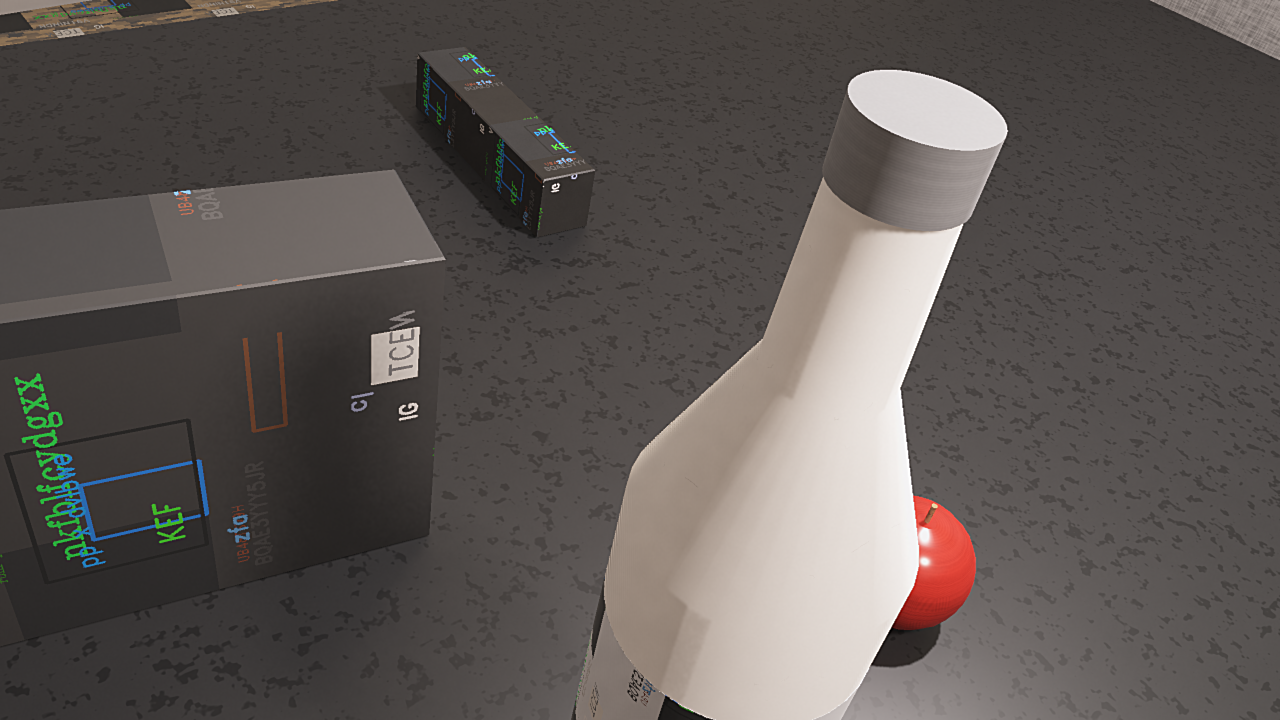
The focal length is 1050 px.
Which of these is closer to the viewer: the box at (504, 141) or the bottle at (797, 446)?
the bottle
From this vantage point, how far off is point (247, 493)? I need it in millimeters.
about 409 mm
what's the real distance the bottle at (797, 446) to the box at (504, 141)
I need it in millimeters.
about 485 mm
